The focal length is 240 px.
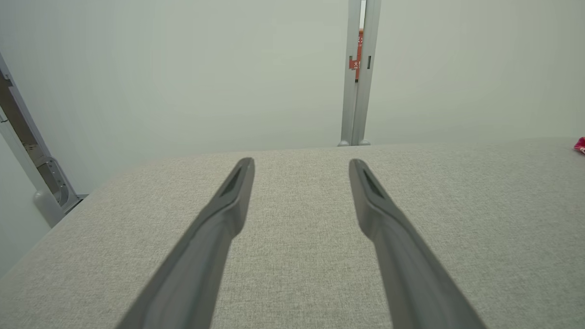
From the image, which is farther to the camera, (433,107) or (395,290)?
(433,107)

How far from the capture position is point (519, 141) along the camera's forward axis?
0.471m

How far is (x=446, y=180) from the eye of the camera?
0.338 meters

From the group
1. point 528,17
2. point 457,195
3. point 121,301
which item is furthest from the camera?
point 528,17

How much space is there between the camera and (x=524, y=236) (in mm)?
248

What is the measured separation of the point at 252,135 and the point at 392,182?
50.6 centimetres

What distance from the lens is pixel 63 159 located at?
77.0 cm

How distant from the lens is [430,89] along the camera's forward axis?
2.268 feet

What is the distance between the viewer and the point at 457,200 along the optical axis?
302 mm

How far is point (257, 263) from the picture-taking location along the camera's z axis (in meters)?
0.238

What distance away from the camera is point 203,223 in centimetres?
7.3

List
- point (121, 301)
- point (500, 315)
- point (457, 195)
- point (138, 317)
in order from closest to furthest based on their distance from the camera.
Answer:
1. point (138, 317)
2. point (500, 315)
3. point (121, 301)
4. point (457, 195)

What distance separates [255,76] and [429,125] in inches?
22.47

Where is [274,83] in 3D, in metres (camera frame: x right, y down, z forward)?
(-0.052, -0.234, 0.668)

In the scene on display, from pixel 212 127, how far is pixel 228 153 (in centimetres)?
31.2

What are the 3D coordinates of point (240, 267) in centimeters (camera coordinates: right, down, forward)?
(-5.1, 10.1, 23.6)

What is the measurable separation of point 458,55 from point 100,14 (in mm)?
970

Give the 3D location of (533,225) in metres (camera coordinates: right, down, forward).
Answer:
(0.277, 0.070, 0.260)

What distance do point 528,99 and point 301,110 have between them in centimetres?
73.4

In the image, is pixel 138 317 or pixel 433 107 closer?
pixel 138 317

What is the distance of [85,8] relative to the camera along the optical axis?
547 mm

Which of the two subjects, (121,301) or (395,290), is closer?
(395,290)

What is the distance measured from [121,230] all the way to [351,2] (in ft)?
2.210
